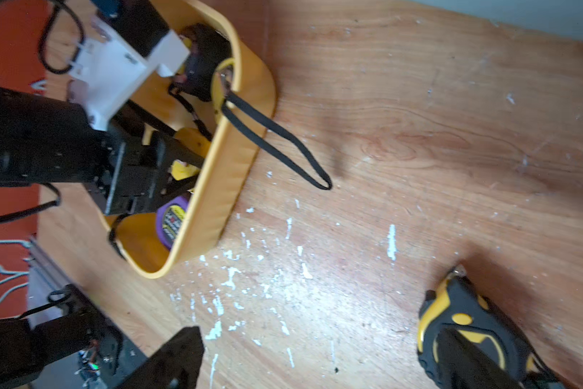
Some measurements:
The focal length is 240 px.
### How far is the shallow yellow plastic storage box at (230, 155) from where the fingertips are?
about 6.9in

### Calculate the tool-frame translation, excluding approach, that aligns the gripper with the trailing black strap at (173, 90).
left by 6.6in and up by 2.9in

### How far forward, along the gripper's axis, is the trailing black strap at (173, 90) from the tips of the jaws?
about 8.9in

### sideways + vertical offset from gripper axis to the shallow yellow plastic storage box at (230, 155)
left by 3.4in and up by 1.1in

